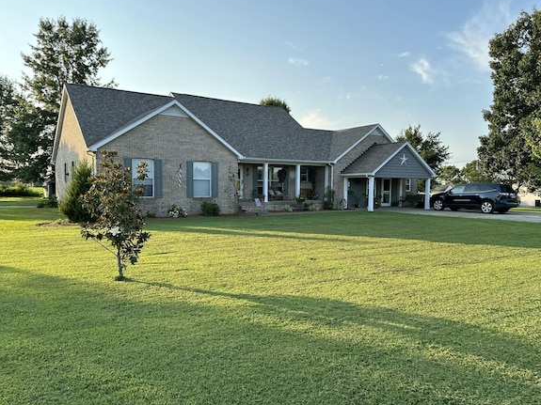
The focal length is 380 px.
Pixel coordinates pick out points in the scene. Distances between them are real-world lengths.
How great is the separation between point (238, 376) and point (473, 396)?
1.88 meters

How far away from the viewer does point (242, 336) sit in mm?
3990

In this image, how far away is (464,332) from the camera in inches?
165

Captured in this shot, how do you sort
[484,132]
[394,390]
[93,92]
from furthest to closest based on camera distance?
[484,132]
[93,92]
[394,390]

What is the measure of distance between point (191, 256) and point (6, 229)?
8.62 meters

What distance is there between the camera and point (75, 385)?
9.91 ft

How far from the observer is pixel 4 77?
146 feet

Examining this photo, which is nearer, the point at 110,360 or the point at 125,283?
the point at 110,360

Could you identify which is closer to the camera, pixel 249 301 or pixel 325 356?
pixel 325 356

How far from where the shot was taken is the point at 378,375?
3218mm

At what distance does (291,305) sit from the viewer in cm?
505

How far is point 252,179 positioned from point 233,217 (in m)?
5.60

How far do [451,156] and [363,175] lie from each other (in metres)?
19.7

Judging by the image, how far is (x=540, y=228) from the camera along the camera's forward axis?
568 inches

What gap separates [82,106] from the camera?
19.6m

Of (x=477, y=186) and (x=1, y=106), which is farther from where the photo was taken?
(x=1, y=106)

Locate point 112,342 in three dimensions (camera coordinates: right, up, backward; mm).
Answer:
(-1621, -1439, -3843)

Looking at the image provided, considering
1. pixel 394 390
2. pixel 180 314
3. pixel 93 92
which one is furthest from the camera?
pixel 93 92

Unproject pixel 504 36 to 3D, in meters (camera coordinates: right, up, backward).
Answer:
(20.68, 14.68, -33.80)

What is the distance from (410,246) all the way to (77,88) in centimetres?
1936

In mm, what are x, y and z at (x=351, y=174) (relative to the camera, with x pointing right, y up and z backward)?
(5096, 1768, -23900)

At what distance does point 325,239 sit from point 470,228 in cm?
646

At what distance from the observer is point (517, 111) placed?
3320 cm
